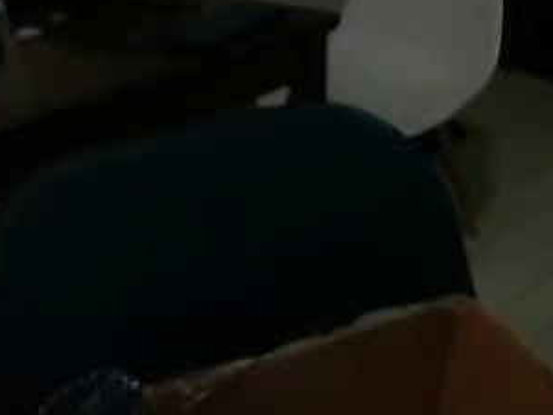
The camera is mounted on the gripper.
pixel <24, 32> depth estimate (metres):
0.973
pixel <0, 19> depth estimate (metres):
1.030
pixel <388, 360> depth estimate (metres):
0.639
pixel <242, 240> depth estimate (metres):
0.597
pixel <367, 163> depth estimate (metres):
0.634
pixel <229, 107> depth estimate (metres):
0.901
